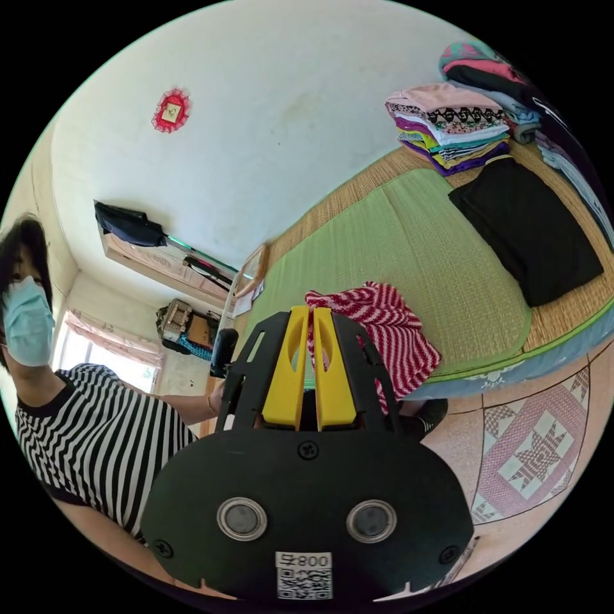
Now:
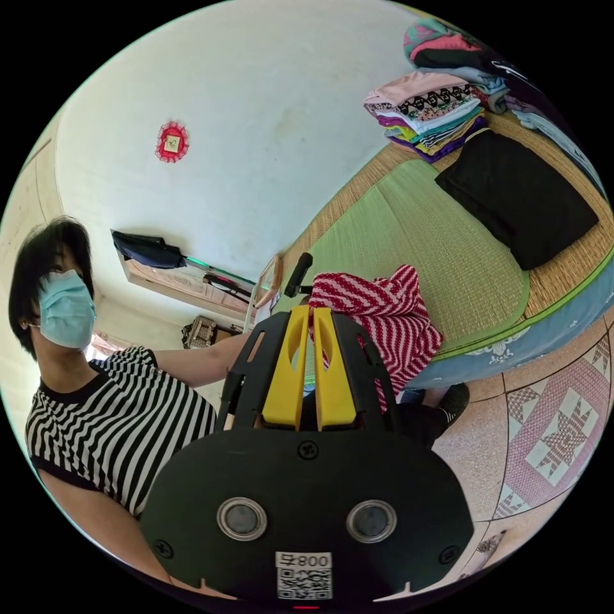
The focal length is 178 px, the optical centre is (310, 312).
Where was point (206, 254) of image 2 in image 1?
[189, 235]
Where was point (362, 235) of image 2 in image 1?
[361, 237]
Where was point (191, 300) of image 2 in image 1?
[169, 281]
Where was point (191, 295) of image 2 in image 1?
[169, 276]
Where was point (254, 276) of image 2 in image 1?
[236, 263]
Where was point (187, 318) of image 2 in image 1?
[162, 300]
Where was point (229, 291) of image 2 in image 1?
[210, 276]
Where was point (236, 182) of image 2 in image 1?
[232, 162]
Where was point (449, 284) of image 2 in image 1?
[452, 305]
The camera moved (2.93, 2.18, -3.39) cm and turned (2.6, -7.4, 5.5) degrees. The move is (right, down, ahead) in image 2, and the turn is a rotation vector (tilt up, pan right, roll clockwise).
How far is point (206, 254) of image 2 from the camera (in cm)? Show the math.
In image 1: (189, 235)
Lens distortion: too large to triangulate
Depth ≈ 106.3 cm
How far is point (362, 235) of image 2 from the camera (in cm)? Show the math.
In image 1: (361, 237)
Lens distortion: too large to triangulate
Depth ≈ 48.3 cm
